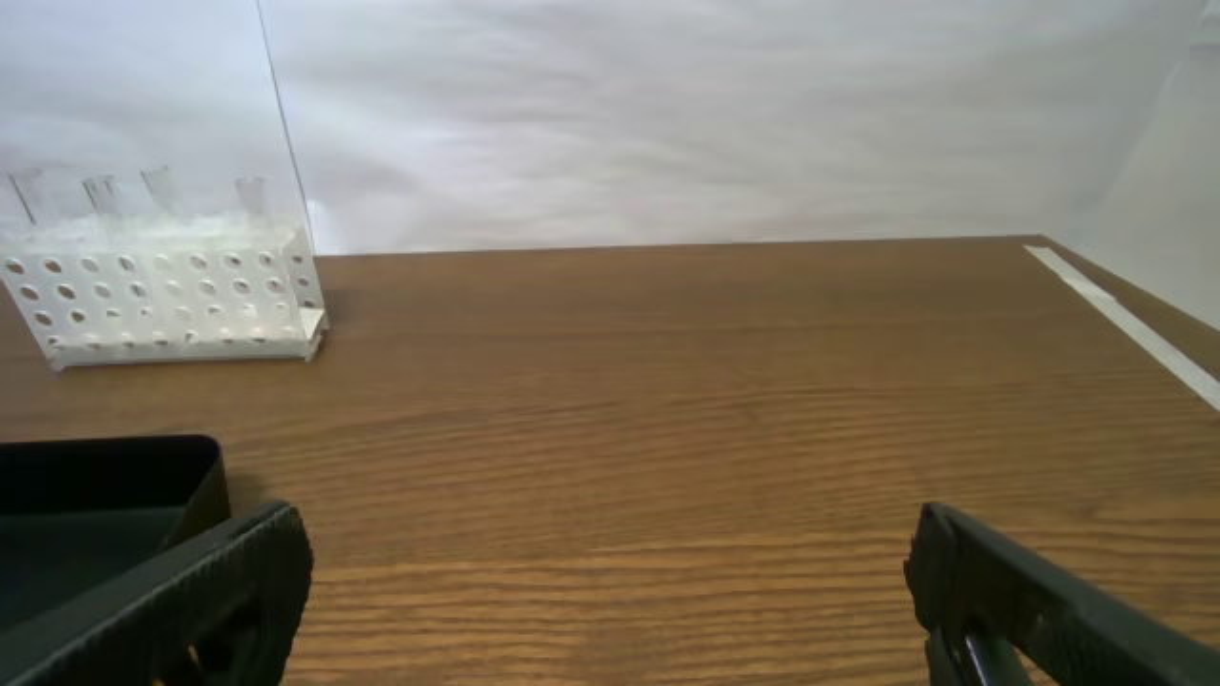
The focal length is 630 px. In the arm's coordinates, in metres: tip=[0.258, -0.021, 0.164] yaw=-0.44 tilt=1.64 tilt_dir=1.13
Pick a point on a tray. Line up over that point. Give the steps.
Tray: pixel (96, 500)
Spot straight below the gripper: below the image
Offset right in the image ≈ -0.274 m
Offset up in the image ≈ 0.147 m
Image right, in the arm's axes = (cos(yaw), sin(yaw)) = (cos(-0.44), sin(-0.44)) = (0.905, -0.426)
Image up, in the arm's axes = (-sin(yaw), cos(yaw)) = (0.426, 0.905)
Move = offset right × image right + offset up × image up = -0.274 × (0.905, -0.426) + 0.147 × (0.426, 0.905) = (-0.185, 0.250) m
New position = tip + move = (0.258, -0.021) + (-0.185, 0.250) = (0.073, 0.229) m
Distance to move = √((-0.185)² + 0.250²) = 0.311 m
Already lined up (within 0.02 m)? 0.311 ≥ 0.02, so no
